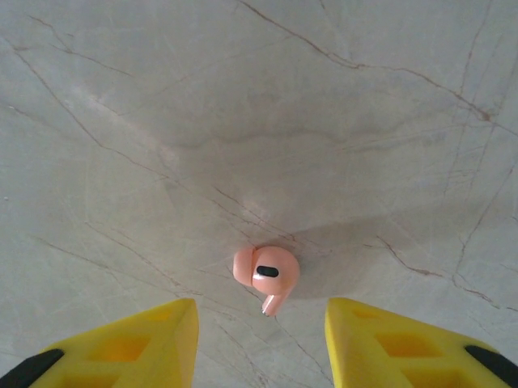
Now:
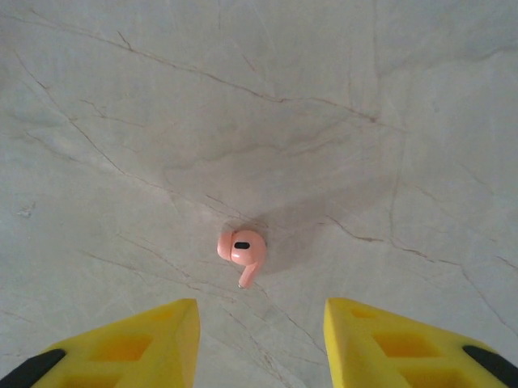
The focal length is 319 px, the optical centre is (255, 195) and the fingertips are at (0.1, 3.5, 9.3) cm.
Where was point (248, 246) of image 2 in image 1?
[277, 274]
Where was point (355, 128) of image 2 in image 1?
[456, 125]
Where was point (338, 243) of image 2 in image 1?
[383, 272]
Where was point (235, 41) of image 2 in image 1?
out of view
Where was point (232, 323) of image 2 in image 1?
[226, 341]
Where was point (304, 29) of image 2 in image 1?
out of view
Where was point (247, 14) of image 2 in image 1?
out of view
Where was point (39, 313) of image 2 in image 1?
out of view
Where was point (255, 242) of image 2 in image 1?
[287, 268]
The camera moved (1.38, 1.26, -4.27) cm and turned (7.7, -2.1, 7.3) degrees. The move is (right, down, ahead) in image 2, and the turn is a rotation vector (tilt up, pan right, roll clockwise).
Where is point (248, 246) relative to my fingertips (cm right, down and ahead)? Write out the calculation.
Match in image 1: (277, 274)
Lens distortion: small
With the camera's turn undone = (277, 274) rotated by (-7.7, 2.1, -7.3) degrees = (303, 317)
Parallax in y = 317 - 246 = 71 px
Pixels from centre = 317 - 195 = 122 px
Depth = (focal length * move down - pixels from centre * move ahead) / parallax = (319 * 1.26 - 122 * (-4.27)) / 71 = (401.94 - (-520.94)) / 71 = 922.88 / 71 = 13.0 cm
Right of the camera = (x - centre x) * depth / focal length = (248 - 255) * 13.0 / 319 = -0.3 cm
Down from the camera = (y - centre y) * depth / focal length = (246 - 195) * 13.0 / 319 = 2.1 cm
From the fingertips = (right, down, depth) - fingertips = (-0.3, 2.1, 13.0) - (0.1, 3.5, 9.3) = (-0.4, -1.4, 3.7) cm
Between the fingers? no
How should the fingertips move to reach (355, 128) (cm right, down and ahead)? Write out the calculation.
Match in image 1: (456, 125)
Lens distortion: small
With the camera's turn undone = (456, 125) rotated by (-7.7, 2.1, -7.3) degrees = (459, 142)
Parallax in x = 459 - 355 = 104 px
Pixels from centre = 459 - 255 = 204 px
Depth = (focal length * move right - pixels from centre * move ahead) / parallax = (319 * 1.38 - 204 * (-4.27)) / 104 = (440.22 - (-871.08)) / 104 = 1311.3 / 104 = 12.6 cm
Right of the camera = (x - centre x) * depth / focal length = (355 - 255) * 12.6 / 319 = 3.9 cm
Down from the camera = (y - centre y) * depth / focal length = (128 - 195) * 12.6 / 319 = -2.6 cm
From the fingertips = (right, down, depth) - fingertips = (3.9, -2.6, 12.6) - (0.1, 3.5, 9.3) = (3.8, -6.1, 3.3) cm
Between the fingers? no
